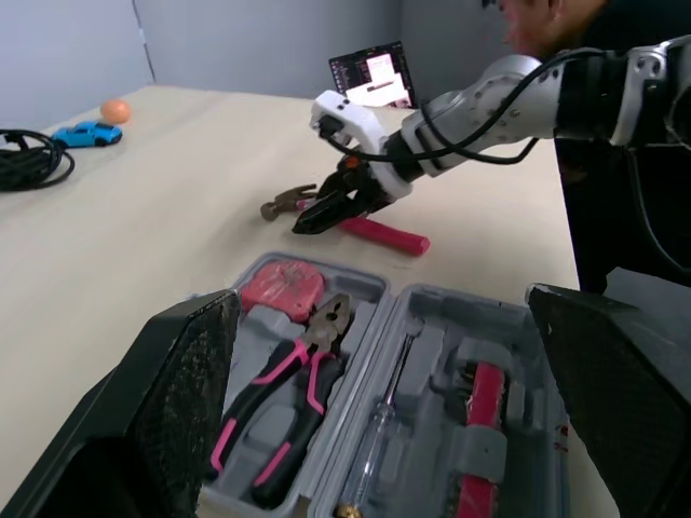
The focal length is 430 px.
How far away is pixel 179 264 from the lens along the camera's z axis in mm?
377

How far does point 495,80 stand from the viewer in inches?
11.80

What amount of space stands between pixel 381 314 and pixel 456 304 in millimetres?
56

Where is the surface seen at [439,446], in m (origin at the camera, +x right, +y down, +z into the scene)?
(0.049, 0.100, 0.227)

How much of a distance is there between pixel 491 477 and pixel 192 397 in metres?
0.187

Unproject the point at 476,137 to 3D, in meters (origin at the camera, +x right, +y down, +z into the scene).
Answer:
(0.095, -0.091, 0.315)

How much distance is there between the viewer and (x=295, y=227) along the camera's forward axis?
1.333ft

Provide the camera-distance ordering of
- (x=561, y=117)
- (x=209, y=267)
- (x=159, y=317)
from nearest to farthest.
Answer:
(x=159, y=317)
(x=561, y=117)
(x=209, y=267)

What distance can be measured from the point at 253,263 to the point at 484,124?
20.7 cm

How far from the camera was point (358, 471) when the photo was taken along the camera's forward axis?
21.4 cm

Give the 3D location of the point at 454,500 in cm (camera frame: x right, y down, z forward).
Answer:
(5.0, 11.6, 20.3)

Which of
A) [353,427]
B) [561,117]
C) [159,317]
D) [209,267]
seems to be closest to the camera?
[159,317]

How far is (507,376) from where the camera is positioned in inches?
10.22

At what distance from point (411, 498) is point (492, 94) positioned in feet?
0.860

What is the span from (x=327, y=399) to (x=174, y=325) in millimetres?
188

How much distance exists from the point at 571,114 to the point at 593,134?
2.1cm

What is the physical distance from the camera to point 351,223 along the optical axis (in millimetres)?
409

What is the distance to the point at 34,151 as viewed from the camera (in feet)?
1.722

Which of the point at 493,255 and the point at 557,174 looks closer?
the point at 493,255

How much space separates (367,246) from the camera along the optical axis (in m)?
0.389

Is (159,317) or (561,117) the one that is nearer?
(159,317)

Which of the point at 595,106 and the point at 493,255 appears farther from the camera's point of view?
the point at 493,255

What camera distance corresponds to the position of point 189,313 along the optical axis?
0.076 meters
